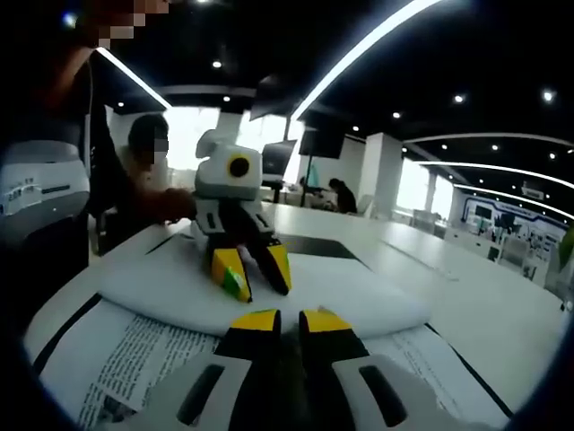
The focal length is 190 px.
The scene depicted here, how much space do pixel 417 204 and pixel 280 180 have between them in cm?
537.1

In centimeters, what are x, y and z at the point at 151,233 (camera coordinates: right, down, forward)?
(-23.6, 2.3, 25.9)

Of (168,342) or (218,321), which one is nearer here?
(168,342)

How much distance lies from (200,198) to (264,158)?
1035 millimetres

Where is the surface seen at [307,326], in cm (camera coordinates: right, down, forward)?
(0.9, 5.5, 8.8)

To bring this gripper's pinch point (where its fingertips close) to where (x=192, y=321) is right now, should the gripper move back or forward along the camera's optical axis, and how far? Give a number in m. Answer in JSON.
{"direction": "back", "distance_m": 0.022}

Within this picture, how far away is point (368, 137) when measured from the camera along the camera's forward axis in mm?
4471

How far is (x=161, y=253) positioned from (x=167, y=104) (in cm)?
536.5

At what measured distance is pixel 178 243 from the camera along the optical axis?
0.777ft

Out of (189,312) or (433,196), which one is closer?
(189,312)

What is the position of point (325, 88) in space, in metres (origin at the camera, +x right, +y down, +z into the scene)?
(0.569, -2.147, 2.508)

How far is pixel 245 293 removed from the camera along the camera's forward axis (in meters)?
0.14

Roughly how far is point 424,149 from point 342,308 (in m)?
5.81

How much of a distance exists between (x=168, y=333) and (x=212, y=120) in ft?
16.68

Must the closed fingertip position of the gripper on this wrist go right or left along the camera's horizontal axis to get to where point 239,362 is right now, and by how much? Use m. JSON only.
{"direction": "left", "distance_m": 0.031}

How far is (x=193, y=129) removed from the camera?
3.96 metres

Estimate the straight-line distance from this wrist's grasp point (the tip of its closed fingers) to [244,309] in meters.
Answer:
0.05

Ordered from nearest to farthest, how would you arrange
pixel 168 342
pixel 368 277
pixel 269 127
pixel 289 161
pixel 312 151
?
pixel 168 342
pixel 368 277
pixel 289 161
pixel 312 151
pixel 269 127

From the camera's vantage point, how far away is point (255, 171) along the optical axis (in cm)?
21.9

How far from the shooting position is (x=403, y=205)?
15.271ft

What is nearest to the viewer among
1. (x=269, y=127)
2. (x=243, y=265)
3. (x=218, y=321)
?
(x=218, y=321)

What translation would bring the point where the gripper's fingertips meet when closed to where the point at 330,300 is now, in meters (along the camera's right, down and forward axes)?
(0.027, 0.020, 0.037)

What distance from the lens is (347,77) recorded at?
2.49 meters

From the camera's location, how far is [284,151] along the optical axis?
3.297 ft

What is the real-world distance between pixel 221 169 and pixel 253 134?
15.450 ft

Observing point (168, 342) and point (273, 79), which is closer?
point (168, 342)

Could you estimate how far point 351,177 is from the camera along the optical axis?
486.9cm
